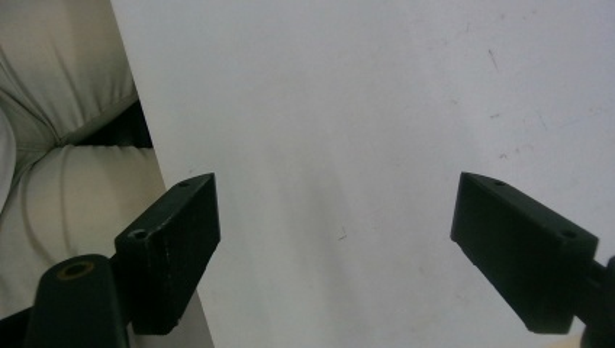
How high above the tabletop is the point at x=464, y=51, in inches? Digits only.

0.0

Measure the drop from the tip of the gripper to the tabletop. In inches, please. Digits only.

3.6

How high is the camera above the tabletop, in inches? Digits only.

8.0

